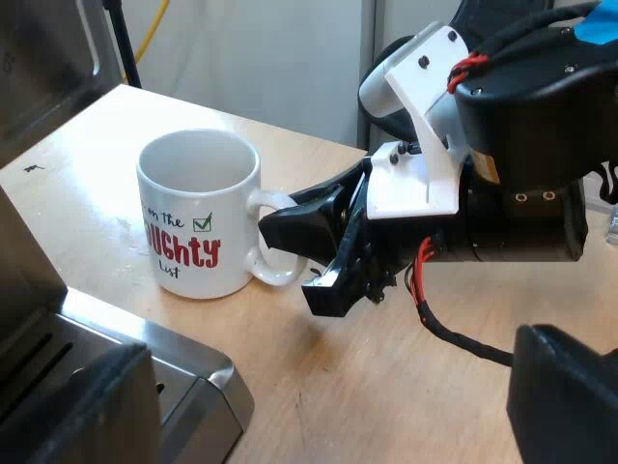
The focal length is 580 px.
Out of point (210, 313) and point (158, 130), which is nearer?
point (210, 313)

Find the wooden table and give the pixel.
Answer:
[386,387]

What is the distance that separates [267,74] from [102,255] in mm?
935

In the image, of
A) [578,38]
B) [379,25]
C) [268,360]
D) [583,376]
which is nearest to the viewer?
[583,376]

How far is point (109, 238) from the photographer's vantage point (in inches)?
18.66

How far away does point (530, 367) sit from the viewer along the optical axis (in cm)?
11.0

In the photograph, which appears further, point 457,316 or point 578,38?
point 457,316

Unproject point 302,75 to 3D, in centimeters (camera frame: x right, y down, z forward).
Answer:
(-3.1, -37.0, 127.2)

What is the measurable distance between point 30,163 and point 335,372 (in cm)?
35.7

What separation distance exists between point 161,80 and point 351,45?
53.6 cm

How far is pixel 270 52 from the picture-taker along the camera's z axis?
1265 millimetres

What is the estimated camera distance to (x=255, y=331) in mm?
407

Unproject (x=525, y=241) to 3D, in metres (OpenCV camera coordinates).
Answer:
(0.100, -0.003, 0.282)

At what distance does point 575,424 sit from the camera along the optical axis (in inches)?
3.75

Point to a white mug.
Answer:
[197,217]

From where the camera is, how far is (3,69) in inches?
6.29

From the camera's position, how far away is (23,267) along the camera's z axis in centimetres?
33.0

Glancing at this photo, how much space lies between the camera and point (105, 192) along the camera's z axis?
1.690ft

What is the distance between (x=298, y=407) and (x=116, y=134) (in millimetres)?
351
